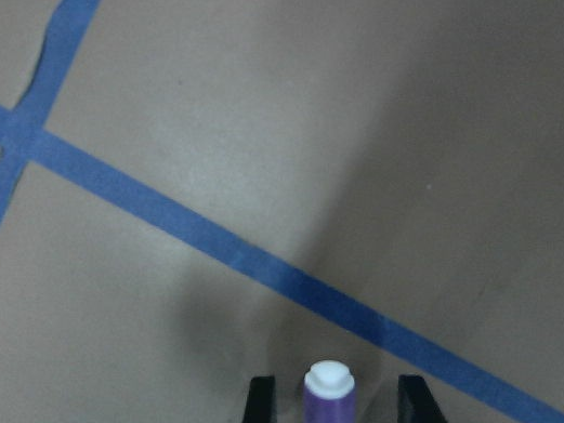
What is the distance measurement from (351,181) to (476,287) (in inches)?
2.00

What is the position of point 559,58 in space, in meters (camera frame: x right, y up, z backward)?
(0.076, 0.042, -0.137)

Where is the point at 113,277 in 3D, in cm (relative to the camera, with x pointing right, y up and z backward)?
(-5.1, -2.0, -15.4)

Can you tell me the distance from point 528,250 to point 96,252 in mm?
130

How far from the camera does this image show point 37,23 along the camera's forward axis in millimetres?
140

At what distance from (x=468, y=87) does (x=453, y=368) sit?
0.09m

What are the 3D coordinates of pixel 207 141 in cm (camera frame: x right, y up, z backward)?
(-2.1, 2.0, -14.5)

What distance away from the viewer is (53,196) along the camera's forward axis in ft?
0.49

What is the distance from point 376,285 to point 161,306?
2.61 inches

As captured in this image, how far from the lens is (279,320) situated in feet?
0.51

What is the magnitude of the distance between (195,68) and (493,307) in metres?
0.11

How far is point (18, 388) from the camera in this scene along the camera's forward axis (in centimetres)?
16.3

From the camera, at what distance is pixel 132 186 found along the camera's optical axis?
0.15 metres

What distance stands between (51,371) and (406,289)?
0.379 feet

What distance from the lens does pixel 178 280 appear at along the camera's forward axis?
0.15 meters

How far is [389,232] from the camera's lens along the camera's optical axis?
14.8 cm

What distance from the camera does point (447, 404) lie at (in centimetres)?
15.9

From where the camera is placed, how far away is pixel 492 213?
146mm
